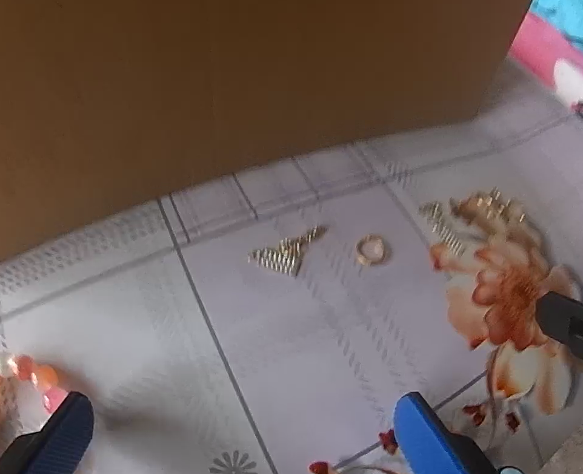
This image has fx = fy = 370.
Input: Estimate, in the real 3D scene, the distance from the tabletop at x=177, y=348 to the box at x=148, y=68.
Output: 3.6 in
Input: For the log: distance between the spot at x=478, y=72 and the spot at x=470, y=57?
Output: 0.7 in
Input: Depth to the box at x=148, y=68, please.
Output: 3.8 in
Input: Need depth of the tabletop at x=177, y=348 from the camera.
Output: 4.6 in
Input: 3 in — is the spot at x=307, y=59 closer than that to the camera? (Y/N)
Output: N
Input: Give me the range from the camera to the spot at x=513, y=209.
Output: 7.1 in
